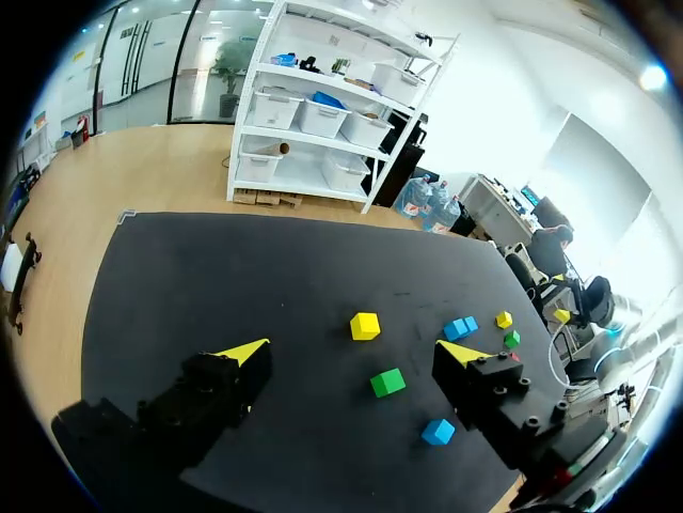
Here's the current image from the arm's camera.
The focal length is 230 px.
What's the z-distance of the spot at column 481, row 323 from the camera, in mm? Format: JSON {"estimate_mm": 450}
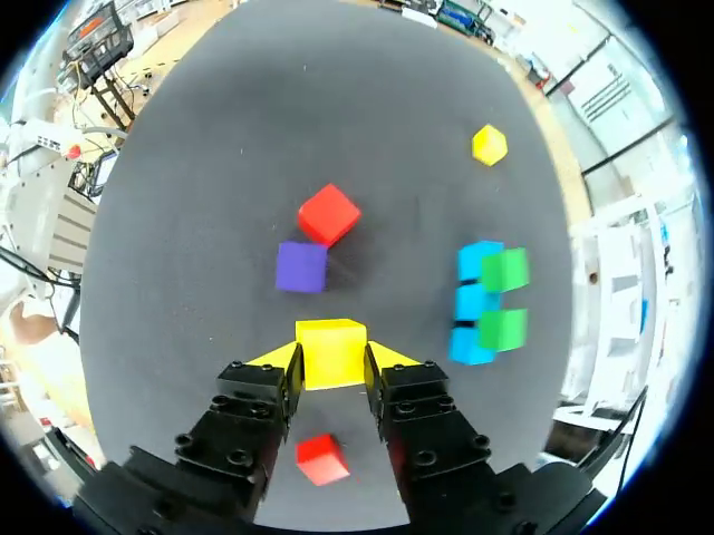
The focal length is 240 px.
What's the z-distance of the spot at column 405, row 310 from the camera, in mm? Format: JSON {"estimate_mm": 183}
